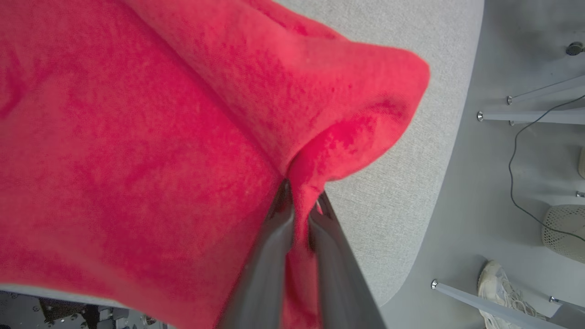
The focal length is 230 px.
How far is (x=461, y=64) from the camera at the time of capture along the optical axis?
223 mm

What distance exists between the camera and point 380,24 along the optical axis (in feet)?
0.584

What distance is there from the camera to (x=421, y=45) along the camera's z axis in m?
0.197

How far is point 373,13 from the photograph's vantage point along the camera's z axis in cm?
17.5

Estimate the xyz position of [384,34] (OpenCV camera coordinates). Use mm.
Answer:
(75, -105, 181)

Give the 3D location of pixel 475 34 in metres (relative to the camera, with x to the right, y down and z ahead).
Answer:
(0.192, -0.137, 0.226)

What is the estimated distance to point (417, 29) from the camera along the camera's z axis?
0.193 m

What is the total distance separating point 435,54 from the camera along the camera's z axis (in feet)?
0.676

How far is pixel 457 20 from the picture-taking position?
0.712 feet

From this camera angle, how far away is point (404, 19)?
0.615 ft

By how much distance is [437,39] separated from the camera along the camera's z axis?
0.205 metres
